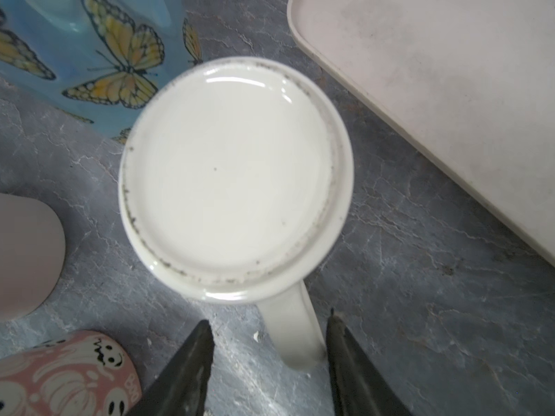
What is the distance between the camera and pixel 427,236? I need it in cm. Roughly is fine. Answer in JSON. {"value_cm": 14}
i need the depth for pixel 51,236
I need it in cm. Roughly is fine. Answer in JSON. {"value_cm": 16}
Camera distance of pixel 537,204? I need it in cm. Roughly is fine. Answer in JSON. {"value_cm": 14}
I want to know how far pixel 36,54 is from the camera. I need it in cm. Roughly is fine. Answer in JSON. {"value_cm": 7}
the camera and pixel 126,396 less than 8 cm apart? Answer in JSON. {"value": false}
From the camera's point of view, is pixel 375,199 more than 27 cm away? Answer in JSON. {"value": false}
